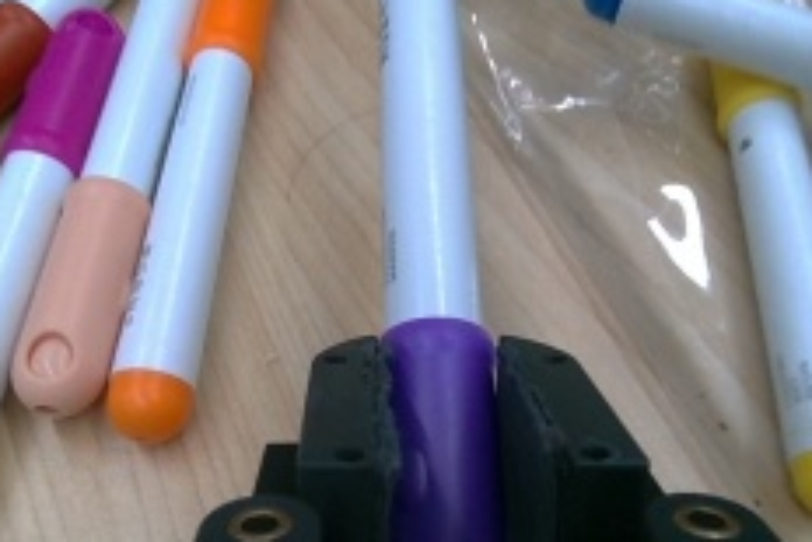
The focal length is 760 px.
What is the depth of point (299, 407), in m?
0.14
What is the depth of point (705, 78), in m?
0.19
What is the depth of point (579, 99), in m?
0.19
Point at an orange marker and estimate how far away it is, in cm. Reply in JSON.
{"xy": [159, 354], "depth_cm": 13.4}
